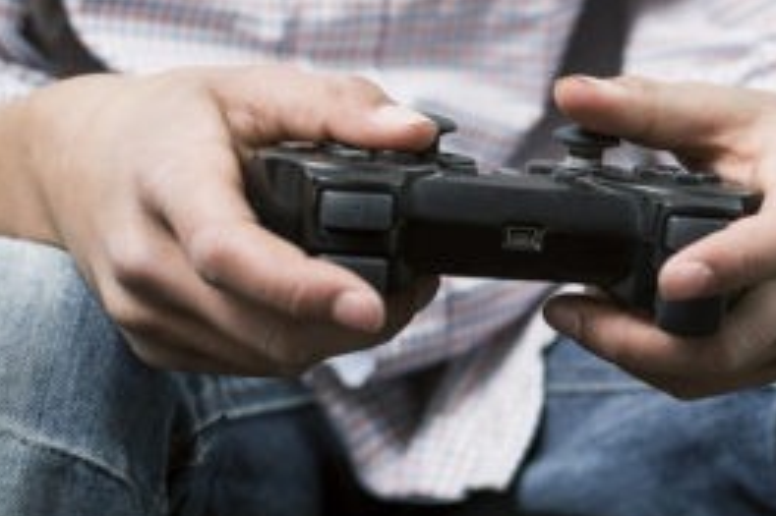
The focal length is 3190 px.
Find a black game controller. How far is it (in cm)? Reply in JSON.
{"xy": [500, 219], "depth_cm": 94.8}
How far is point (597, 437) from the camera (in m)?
1.237
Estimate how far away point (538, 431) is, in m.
1.260
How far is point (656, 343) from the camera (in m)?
0.985
